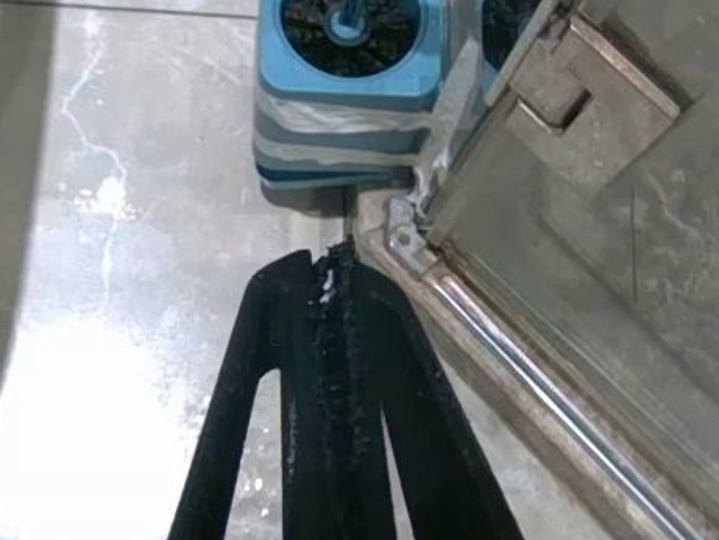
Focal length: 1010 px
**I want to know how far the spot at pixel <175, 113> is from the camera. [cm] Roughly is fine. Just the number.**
62

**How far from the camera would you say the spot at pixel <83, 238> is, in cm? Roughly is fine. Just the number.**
59

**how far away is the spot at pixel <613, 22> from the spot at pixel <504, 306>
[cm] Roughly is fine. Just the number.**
19

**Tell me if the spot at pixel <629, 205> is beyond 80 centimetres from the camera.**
no

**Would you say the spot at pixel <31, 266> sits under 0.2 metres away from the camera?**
no

